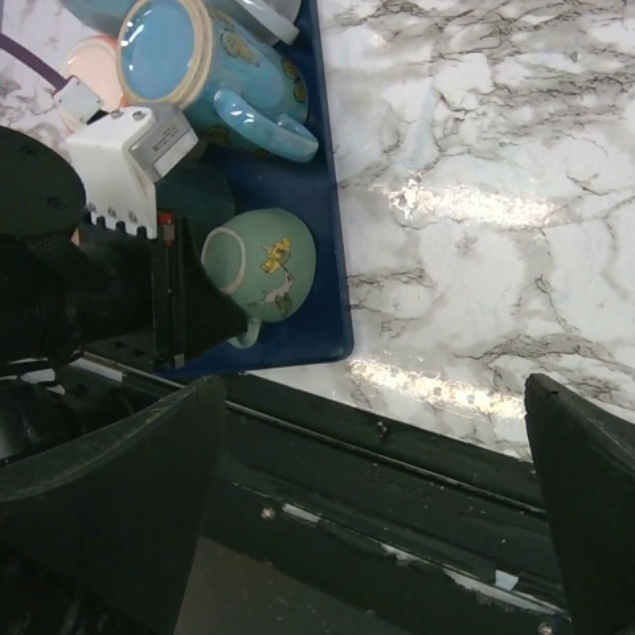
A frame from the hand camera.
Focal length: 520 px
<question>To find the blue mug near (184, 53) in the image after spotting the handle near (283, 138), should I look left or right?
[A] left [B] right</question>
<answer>A</answer>
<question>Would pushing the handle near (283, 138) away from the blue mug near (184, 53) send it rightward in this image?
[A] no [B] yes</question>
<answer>B</answer>
